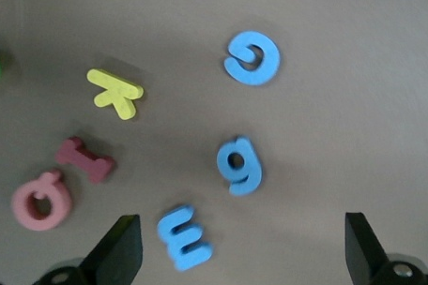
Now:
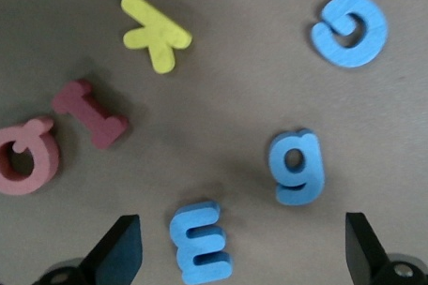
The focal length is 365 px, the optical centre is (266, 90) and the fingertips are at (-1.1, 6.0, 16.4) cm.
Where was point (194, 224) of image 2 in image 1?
[175, 224]
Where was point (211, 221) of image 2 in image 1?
[187, 219]
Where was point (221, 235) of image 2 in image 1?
[197, 228]
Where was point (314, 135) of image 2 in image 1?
[246, 139]
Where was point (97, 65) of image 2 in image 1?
[81, 124]
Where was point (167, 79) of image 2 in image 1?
[133, 122]
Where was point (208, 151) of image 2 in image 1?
[174, 168]
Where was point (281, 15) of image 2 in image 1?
[201, 58]
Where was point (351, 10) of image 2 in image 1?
[248, 43]
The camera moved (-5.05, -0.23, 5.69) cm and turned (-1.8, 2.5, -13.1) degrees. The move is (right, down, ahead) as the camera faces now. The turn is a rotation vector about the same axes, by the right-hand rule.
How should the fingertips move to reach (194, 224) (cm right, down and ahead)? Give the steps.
Same point in image 1: (175, 224)
Lens distortion: small
Without the rotation = (175, 224) rotated by (1.8, -2.5, 13.1) degrees = (132, 187)
Parallax in x = 132 − 194 = -62 px
Pixels from centre = 132 − 266 = -134 px
Depth = (focal length × move right − pixels from centre × move ahead) ÷ parallax = (365 × (-5.05) − (-134) × 5.69) ÷ (-62) = (-1843.25 − (-762.46)) ÷ (-62) = -1080.79 ÷ (-62) = 17.4 cm
Right of the camera = (x − centre x) × depth ÷ focal length = (194 − 266) × 17.4 ÷ 365 = -3.4 cm
Down from the camera = (y − centre y) × depth ÷ focal length = (224 − 90) × 17.4 ÷ 365 = 6.4 cm
From the fingertips = (right, down, depth) − fingertips = (-3.4, 6.4, 17.4) − (-1.1, 6.0, 16.4) = (-2.3, 0.4, 1.0) cm
Between the fingers? maybe
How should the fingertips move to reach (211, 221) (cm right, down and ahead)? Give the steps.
Same point in image 1: (187, 219)
Lens distortion: small
Without the rotation = (187, 219) rotated by (1.8, -2.5, 13.1) degrees = (145, 185)
Parallax in x = 145 − 211 = -66 px
Pixels from centre = 145 − 266 = -121 px
Depth = (focal length × move right − pixels from centre × move ahead) ÷ parallax = (365 × (-5.05) − (-121) × 5.69) ÷ (-66) = (-1843.25 − (-688.49)) ÷ (-66) = -1154.76 ÷ (-66) = 17.5 cm
Right of the camera = (x − centre x) × depth ÷ focal length = (211 − 266) × 17.5 ÷ 365 = -2.6 cm
Down from the camera = (y − centre y) × depth ÷ focal length = (221 − 90) × 17.5 ÷ 365 = 6.3 cm
From the fingertips = (right, down, depth) − fingertips = (-2.6, 6.3, 17.5) − (-1.1, 6.0, 16.4) = (-1.5, 0.3, 1.1) cm
Between the fingers? maybe
